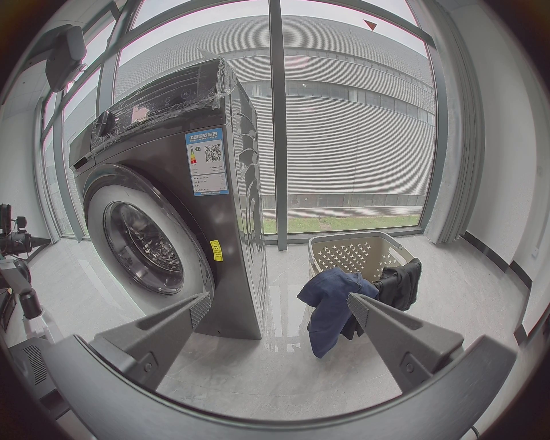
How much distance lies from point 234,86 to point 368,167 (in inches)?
43.50

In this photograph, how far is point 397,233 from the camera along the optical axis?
114.1 centimetres

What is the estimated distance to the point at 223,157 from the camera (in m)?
0.222

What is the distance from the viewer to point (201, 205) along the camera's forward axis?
0.841 feet

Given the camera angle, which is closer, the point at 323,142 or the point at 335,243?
the point at 335,243

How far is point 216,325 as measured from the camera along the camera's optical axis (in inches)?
17.84

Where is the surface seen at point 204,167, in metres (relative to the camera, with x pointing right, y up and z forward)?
(-0.118, 0.087, 0.227)

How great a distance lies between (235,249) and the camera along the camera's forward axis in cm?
29.8

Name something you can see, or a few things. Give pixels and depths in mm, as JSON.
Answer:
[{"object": "blue garment", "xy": [329, 303], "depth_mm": 343}, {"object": "laundry basket", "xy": [349, 254], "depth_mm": 621}, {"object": "dark garment", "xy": [401, 283], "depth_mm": 354}]

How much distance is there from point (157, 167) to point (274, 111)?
724 mm

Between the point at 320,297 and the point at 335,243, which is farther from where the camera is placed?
the point at 335,243

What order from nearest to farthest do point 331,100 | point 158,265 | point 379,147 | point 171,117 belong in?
point 171,117, point 158,265, point 331,100, point 379,147

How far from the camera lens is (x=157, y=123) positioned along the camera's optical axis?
7.27 inches

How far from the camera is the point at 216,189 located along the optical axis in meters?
0.244

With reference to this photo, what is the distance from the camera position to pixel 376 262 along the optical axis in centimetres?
60.7

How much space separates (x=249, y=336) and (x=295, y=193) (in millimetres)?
899

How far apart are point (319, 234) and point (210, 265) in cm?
99.9

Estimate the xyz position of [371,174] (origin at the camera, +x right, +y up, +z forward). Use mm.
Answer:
(739, 351, 1004)
